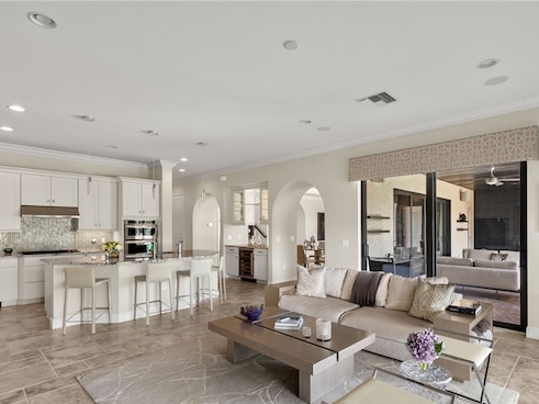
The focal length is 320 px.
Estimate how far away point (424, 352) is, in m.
2.111
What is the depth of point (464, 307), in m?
3.371
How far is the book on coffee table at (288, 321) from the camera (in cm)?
320.9
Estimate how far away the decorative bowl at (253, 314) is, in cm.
339.6
